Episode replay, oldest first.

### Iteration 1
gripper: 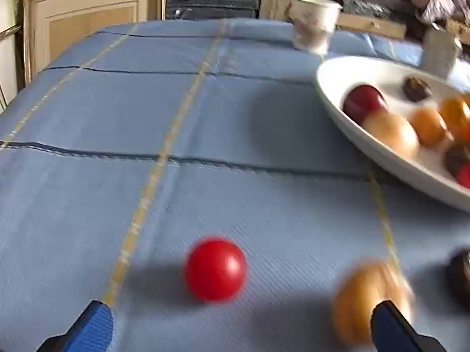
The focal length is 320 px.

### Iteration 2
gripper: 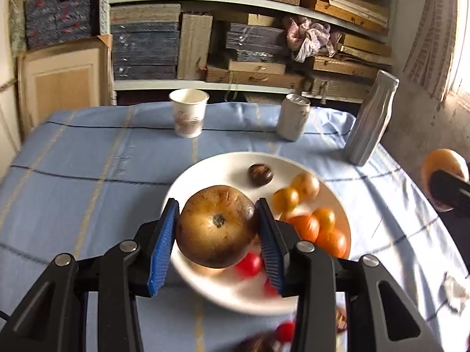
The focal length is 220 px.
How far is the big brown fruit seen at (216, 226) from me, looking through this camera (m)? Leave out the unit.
0.101
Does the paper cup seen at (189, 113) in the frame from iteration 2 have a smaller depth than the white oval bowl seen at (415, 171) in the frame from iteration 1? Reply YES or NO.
NO.
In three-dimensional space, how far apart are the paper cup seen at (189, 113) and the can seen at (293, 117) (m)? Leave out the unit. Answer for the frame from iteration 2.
0.215
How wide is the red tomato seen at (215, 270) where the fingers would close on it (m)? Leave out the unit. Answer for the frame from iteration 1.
0.030
